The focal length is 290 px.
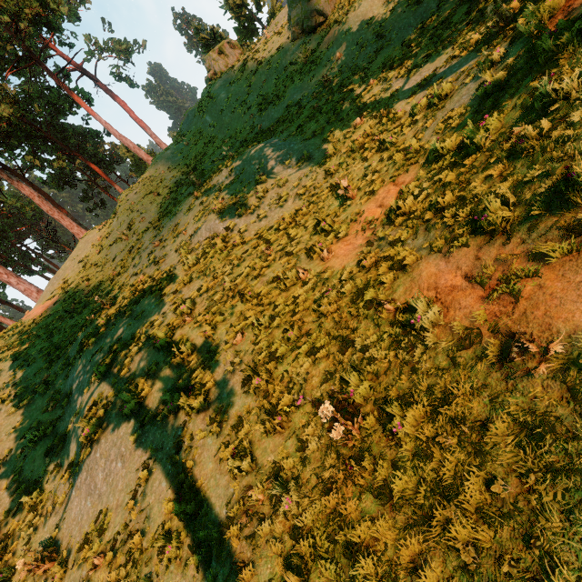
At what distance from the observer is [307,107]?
15.8 m

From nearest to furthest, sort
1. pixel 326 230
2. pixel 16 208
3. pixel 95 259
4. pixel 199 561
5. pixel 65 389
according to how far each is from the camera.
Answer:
pixel 199 561, pixel 326 230, pixel 65 389, pixel 95 259, pixel 16 208

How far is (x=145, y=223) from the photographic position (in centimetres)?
2039

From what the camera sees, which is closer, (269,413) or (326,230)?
(269,413)

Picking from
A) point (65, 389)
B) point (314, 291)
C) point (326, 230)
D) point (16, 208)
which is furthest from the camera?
point (16, 208)

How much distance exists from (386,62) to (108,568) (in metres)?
20.2

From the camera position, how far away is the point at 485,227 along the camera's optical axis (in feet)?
14.0

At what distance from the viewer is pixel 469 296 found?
399cm

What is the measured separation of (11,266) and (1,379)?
4903cm

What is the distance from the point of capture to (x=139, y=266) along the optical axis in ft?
50.3

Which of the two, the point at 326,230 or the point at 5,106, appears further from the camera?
the point at 5,106

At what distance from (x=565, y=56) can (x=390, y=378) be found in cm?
606

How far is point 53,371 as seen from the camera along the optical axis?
1273 centimetres

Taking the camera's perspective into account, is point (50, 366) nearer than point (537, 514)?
No

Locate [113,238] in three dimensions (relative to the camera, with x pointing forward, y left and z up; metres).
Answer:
(21.81, 13.33, 3.92)

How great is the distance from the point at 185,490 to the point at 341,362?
12.5 ft

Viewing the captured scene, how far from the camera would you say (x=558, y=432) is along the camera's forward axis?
2.46m

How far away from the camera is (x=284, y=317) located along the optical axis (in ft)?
23.4

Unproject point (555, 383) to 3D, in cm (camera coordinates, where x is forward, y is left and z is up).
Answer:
(266, -241, -84)

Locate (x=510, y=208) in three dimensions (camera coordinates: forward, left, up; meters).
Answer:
(4.20, -3.17, 1.19)

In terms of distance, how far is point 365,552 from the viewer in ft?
10.1

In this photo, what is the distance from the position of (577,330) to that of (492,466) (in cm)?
149

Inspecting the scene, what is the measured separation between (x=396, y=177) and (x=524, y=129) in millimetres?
3959
